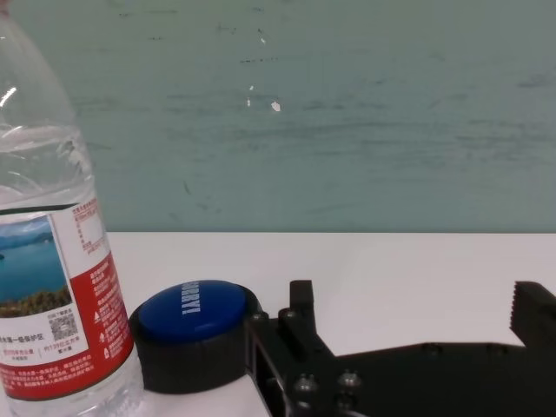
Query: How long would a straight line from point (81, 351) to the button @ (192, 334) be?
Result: 6.2 cm
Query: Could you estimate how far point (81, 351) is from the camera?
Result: 23.8 cm
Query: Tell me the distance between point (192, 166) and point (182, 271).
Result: 12.1 cm
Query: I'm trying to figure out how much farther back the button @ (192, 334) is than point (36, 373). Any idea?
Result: 5.2 cm
